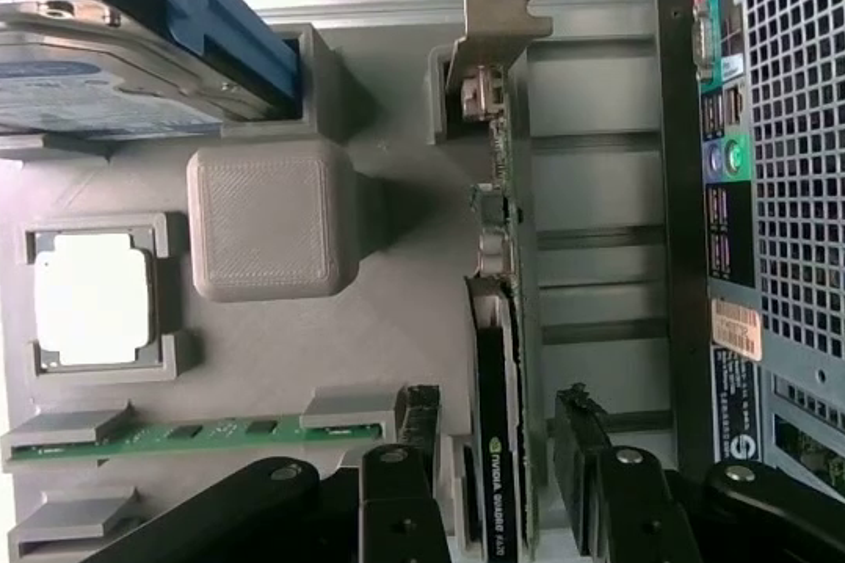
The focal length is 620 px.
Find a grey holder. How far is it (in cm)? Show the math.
Location: (271, 218)
Opposite edges: (190, 224), (358, 215)
Apparent size = sqrt((358 - 190)^2 + (224 - 215)^2) = 168 px
Real size ≈ 3.0 cm
Depth = focal length * real size / apparent size = 620 * 3.0 / 168 = 11.1 cm
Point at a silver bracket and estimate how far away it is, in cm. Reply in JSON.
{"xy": [497, 22], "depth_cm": 13.1}
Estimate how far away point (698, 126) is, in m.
0.24
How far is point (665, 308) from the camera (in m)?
0.26
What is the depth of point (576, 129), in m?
0.26
